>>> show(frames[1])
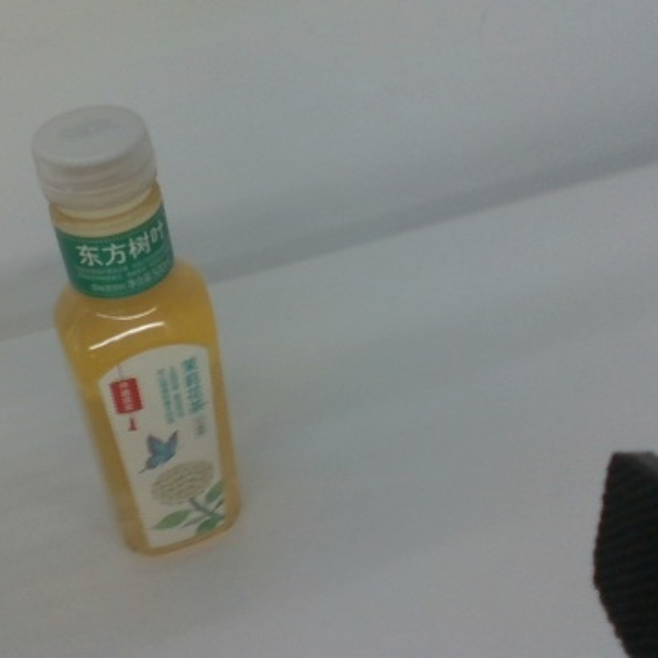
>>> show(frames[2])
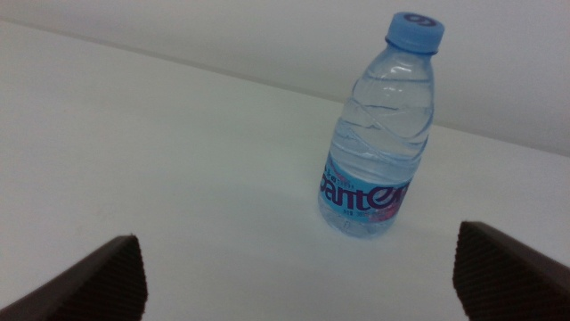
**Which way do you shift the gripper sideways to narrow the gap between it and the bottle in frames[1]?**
left

